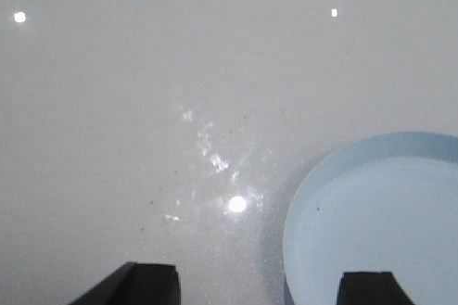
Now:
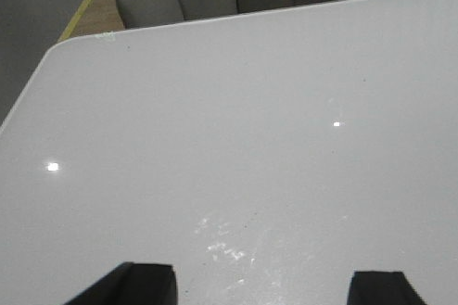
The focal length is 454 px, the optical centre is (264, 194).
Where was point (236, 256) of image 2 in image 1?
[218, 166]
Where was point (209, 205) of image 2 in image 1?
[190, 98]
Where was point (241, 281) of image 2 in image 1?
[219, 198]
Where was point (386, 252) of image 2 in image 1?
[392, 185]
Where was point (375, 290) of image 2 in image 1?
on the gripper
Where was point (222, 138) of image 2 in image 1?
[214, 13]
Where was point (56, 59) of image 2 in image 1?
out of view
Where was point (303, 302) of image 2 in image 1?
[289, 233]
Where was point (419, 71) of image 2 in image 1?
out of view
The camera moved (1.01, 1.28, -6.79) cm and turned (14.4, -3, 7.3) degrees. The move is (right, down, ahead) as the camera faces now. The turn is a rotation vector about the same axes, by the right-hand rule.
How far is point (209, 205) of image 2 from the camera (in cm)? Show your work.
Match in image 1: (190, 98)
Lens distortion: small
Corrected for the turn = (190, 98) rotated by (-14.4, 3, -7.3) degrees = (211, 222)
Shift in y = 222 - 205 = 17 px
Pixels from centre = 222 - 194 = 28 px
Depth = (focal length * move down - pixels from centre * move ahead) / shift = (454 * 1.28 - 28 * (-6.79)) / 17 = (581.12 - (-190.12)) / 17 = 771.24 / 17 = 45.4 cm
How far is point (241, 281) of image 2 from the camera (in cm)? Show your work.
Match in image 1: (219, 198)
Lens distortion: small
Corrected for the turn = (219, 198) rotated by (-14.4, 3, -7.3) degrees = (250, 319)
Shift in y = 319 - 281 = 38 px
Pixels from centre = 319 - 194 = 125 px
Depth = (focal length * move down - pixels from centre * move ahead) / shift = (454 * 1.28 - 125 * (-6.79)) / 38 = (581.12 - (-848.75)) / 38 = 1429.87 / 38 = 37.6 cm
